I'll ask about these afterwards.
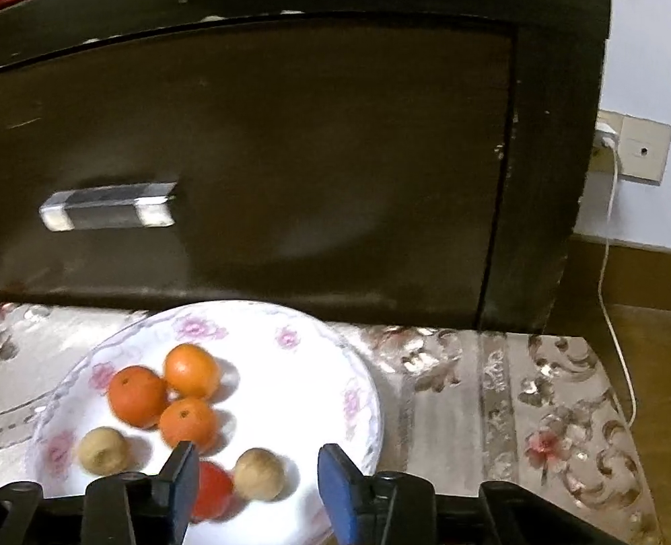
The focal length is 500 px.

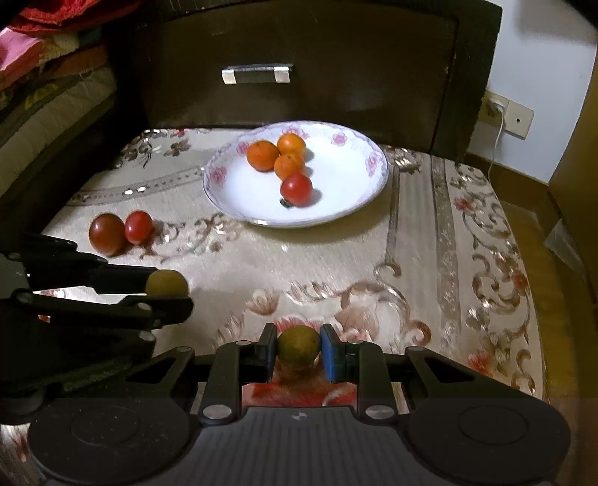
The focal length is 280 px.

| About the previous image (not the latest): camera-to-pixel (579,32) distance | 7.6 in |
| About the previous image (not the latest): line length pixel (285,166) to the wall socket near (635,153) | 22.8 in |
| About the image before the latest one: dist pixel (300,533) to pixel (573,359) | 7.7 in |
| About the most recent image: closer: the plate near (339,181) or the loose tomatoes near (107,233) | the loose tomatoes |
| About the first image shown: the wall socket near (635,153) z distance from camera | 23.6 in |
